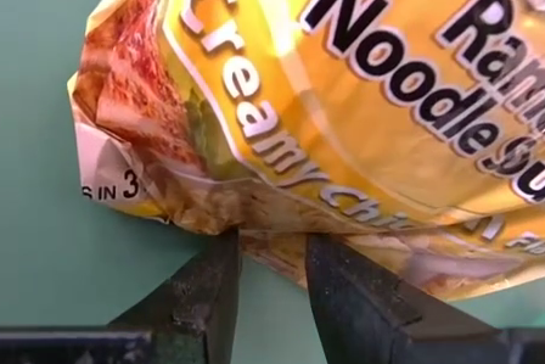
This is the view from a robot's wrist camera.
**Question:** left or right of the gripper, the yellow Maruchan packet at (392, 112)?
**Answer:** Right

